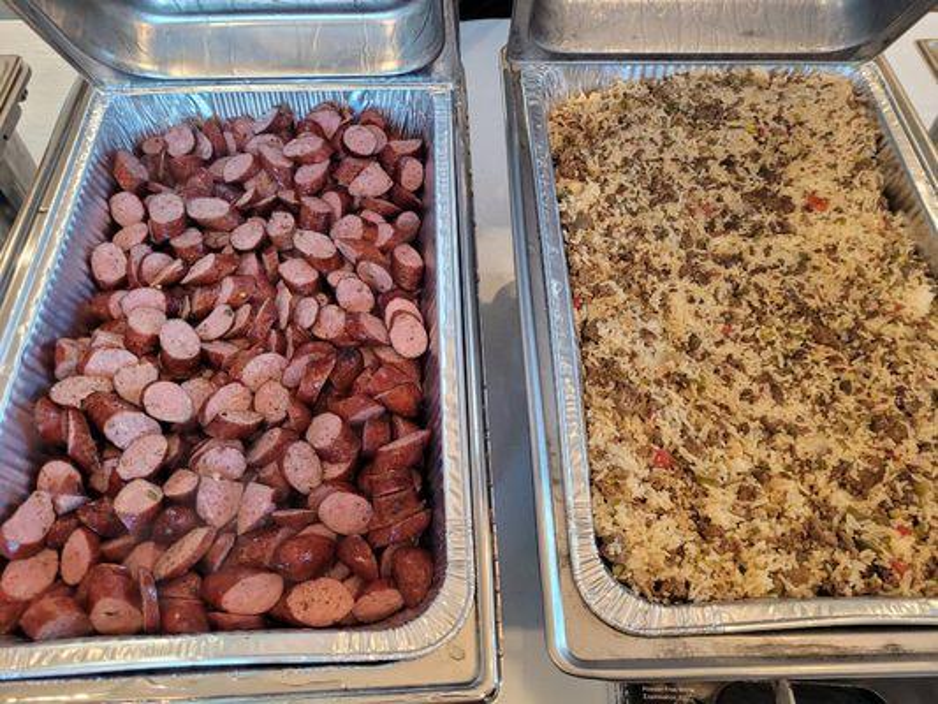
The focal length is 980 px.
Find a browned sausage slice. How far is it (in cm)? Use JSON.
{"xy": [243, 590], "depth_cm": 64.3}
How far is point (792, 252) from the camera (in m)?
0.800
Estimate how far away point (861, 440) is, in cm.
70.5
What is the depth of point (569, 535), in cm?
64.2
